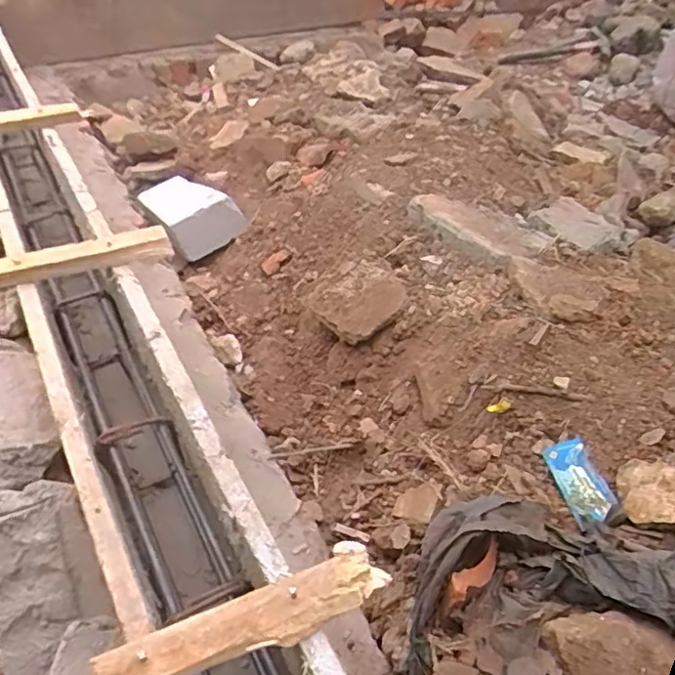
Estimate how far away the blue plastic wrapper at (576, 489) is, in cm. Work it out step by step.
Edges: (556, 442), (607, 524)
Real size ≈ 9.4 cm
Size in the image = √((607 − 556)² + (524 − 442)²) = 97 px
Focal length ≈ 610 px
Distance from the camera = focal length × real size / size in the image = 610 × 9.4 / 97 = 59.1 cm
